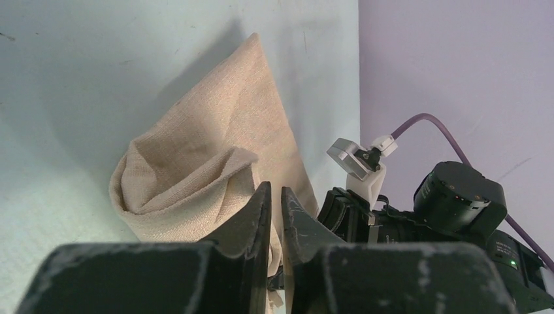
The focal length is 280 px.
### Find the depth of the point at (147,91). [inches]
6.4 inches

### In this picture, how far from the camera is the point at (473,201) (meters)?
0.254 meters

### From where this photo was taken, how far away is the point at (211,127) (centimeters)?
19.4 centimeters

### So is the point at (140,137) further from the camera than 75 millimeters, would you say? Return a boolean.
true

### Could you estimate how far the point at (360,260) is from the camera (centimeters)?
3.3 centimeters

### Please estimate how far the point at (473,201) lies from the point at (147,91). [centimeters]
28.1 centimeters

